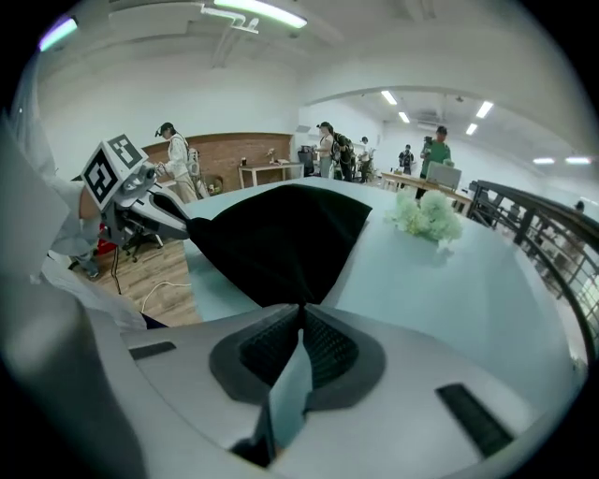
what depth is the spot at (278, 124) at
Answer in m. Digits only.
2.633
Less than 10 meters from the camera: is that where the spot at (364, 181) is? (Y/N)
Y.
